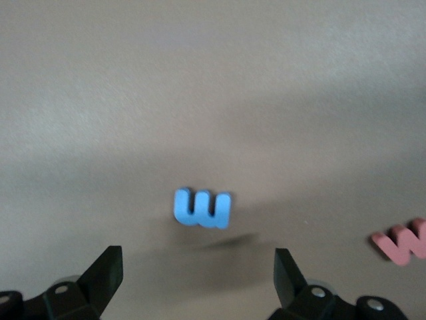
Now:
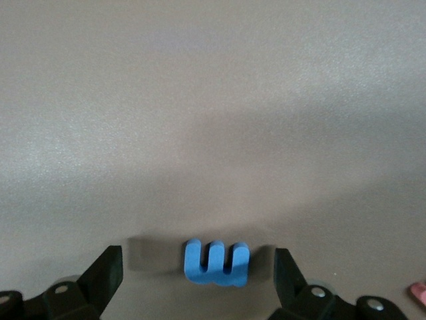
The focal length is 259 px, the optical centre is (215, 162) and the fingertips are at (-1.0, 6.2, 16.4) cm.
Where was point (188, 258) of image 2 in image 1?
[178, 202]
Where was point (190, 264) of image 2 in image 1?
[179, 207]
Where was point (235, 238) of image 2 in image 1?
[219, 187]
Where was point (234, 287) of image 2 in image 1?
[217, 229]
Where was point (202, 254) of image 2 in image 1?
[189, 199]
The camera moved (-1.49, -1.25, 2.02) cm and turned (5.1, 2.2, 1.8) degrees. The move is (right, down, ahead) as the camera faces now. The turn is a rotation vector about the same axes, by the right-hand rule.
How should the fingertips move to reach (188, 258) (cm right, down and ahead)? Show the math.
Same point in image 1: (178, 202)
Lens distortion: small
Corrected for the turn = (178, 202) rotated by (-5.1, -2.2, -1.8) degrees = (169, 228)
Shift in y = 228 - 258 = -30 px
Pixels from centre = 228 - 162 = 66 px
Depth = (focal length * move down - pixels from centre * move ahead) / shift = (259 * (-1.25) - 66 * 2.02) / (-30) = (-323.75 - 133.32) / (-30) = -457.07 / (-30) = 15.2 cm
Right of the camera = (x - centre x) * depth / focal length = (188 - 215) * 15.2 / 259 = -1.6 cm
Down from the camera = (y - centre y) * depth / focal length = (258 - 162) * 15.2 / 259 = 5.6 cm
Offset = (right, down, depth) - fingertips = (-1.6, 5.6, 15.2) - (-1.0, 6.2, 16.4) = (-0.6, -0.6, -1.2) cm
Is that point where the fingertips would close? yes
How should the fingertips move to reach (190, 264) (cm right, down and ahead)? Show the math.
Same point in image 1: (179, 207)
Lens distortion: small
Corrected for the turn = (179, 207) rotated by (-5.1, -2.2, -1.8) degrees = (170, 233)
Shift in y = 233 - 264 = -31 px
Pixels from centre = 233 - 162 = 71 px
Depth = (focal length * move down - pixels from centre * move ahead) / shift = (259 * (-1.25) - 71 * 2.02) / (-31) = (-323.75 - 143.42) / (-31) = -467.17 / (-31) = 15.1 cm
Right of the camera = (x - centre x) * depth / focal length = (190 - 215) * 15.1 / 259 = -1.5 cm
Down from the camera = (y - centre y) * depth / focal length = (264 - 162) * 15.1 / 259 = 5.9 cm
Offset = (right, down, depth) - fingertips = (-1.5, 5.9, 15.1) - (-1.0, 6.2, 16.4) = (-0.5, -0.3, -1.3) cm
Is that point where the fingertips would close? yes
